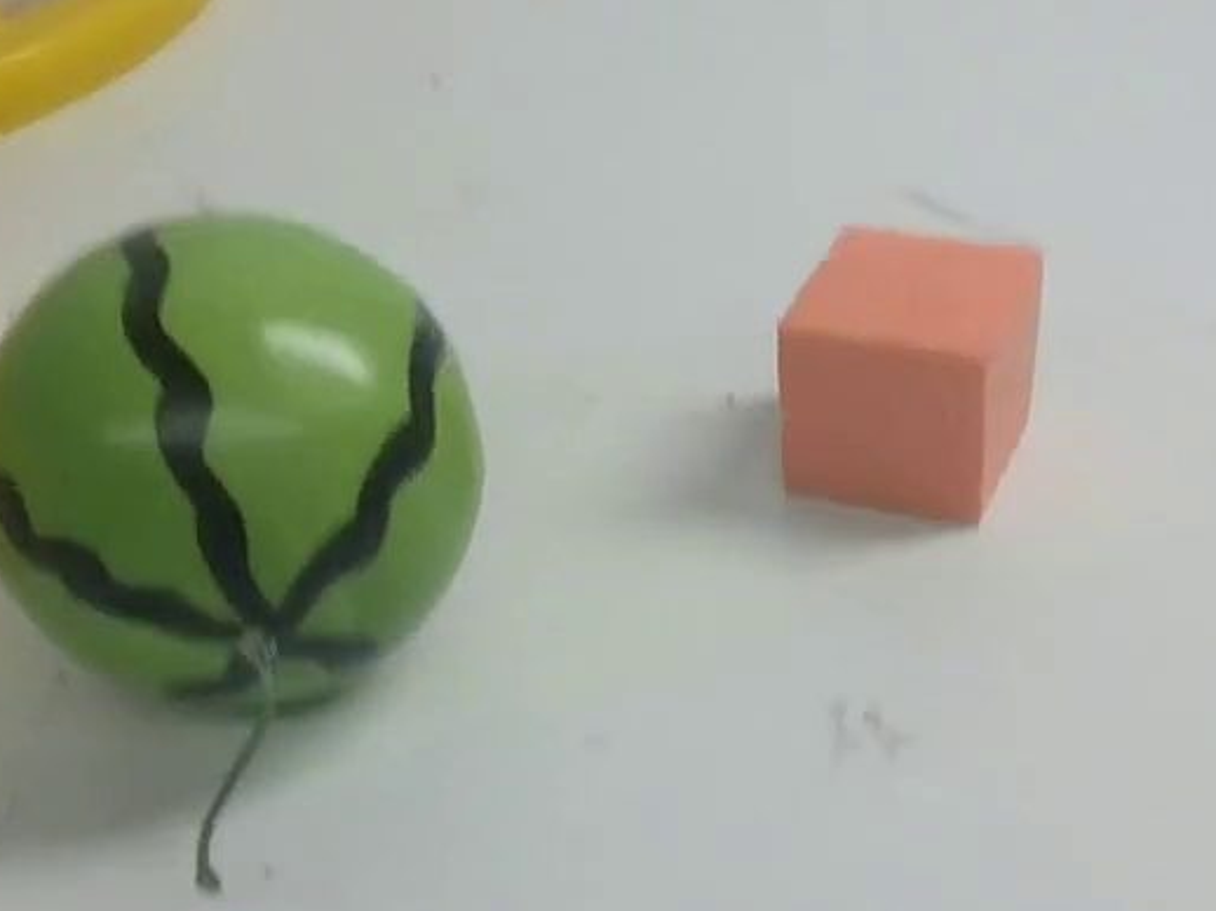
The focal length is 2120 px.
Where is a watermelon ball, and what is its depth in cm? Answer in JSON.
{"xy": [224, 428], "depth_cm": 28.2}
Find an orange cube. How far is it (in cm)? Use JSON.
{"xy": [914, 315], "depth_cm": 33.5}
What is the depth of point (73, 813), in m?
0.31
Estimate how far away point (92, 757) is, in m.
0.33
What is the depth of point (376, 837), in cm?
30.3
